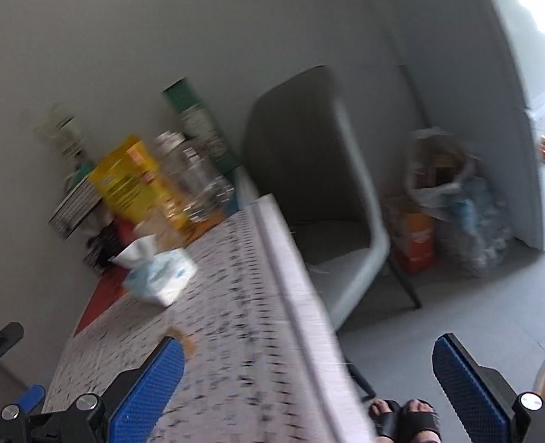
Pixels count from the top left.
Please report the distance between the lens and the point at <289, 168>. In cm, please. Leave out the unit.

100.2

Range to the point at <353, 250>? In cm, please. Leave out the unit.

82.6

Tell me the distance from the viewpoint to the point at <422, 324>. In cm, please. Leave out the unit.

97.3

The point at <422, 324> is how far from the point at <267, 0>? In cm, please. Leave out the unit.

126.8

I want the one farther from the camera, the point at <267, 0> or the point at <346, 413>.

point at <267, 0>

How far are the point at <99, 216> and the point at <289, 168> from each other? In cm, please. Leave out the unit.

65.5

